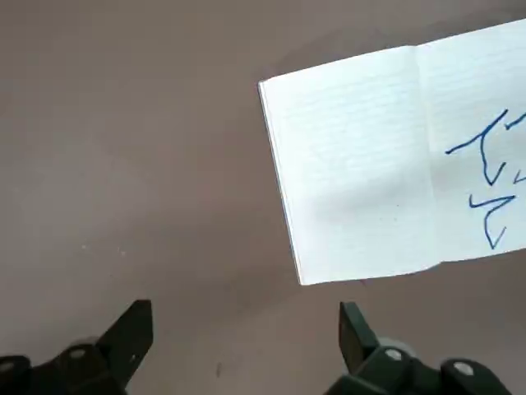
in-plane offset from the gripper's centerline to the page @ (346,119) (cm; count right and up as positive) ... +8.2, +10.9
in-plane offset from the gripper's centerline to the notebook @ (399,143) (cm; positive means right and up) ... +13.3, +8.7
camera range to the page @ (346,119) (cm) ... 29.8
forward reach from fingertips to the notebook @ (399,143) (cm) ... 15.8
